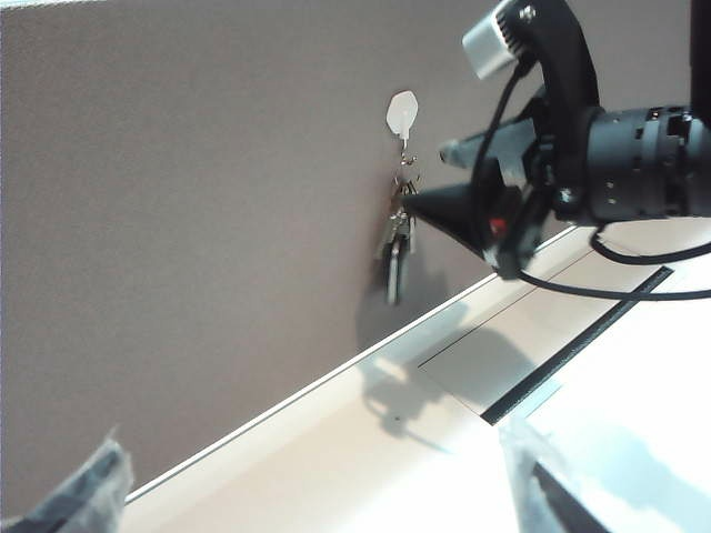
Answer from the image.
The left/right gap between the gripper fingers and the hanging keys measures 3.4 cm right.
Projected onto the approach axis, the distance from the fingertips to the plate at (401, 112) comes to 32.3 cm.
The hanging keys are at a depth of 43.9 cm.
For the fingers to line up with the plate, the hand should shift 3.4 cm right.
